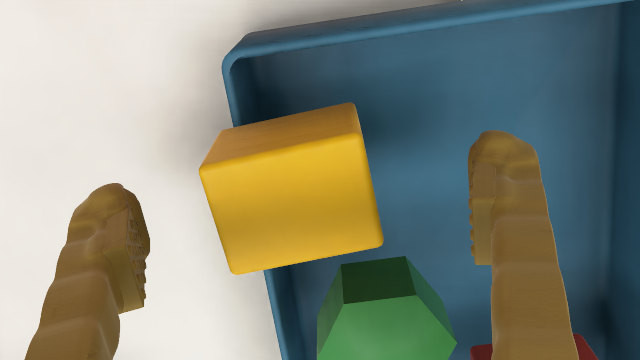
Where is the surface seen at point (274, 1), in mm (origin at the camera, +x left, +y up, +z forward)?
(16, 64, 206)

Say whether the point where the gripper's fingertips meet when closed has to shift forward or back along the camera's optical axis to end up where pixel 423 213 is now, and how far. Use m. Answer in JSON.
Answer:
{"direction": "forward", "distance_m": 0.060}

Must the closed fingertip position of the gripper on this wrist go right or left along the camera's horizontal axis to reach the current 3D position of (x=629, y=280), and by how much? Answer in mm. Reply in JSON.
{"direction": "right", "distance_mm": 126}

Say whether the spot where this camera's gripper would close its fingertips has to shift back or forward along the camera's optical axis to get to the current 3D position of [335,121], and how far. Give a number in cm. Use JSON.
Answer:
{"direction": "back", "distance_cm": 1.8}

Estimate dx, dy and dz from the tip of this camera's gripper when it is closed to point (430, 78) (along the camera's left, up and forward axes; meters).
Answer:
(-0.046, 0.042, 0.040)

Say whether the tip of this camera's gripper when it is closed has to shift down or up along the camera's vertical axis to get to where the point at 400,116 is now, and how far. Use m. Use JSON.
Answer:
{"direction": "up", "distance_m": 0.029}

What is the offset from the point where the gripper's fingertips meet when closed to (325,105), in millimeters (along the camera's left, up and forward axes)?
(-7, 33, 43)

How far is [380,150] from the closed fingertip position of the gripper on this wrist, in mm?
60

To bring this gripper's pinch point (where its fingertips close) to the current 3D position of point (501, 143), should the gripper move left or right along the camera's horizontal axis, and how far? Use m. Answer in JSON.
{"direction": "right", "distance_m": 0.054}

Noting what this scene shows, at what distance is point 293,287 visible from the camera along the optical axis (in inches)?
9.60

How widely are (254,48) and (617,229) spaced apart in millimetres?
162

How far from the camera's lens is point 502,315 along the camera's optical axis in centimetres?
9.4

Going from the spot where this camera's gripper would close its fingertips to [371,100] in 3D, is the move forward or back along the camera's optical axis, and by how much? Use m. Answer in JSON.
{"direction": "forward", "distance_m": 0.043}

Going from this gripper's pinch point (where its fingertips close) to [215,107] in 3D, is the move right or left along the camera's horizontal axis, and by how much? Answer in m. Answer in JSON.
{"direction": "left", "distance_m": 0.036}

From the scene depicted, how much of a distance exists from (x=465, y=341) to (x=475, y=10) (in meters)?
0.151

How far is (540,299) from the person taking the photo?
0.311 feet

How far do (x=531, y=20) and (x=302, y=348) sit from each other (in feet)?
0.532

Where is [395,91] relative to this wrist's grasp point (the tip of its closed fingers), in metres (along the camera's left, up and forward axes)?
(-0.033, 0.038, 0.041)

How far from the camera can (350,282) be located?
182 millimetres

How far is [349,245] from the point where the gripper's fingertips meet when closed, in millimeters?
28
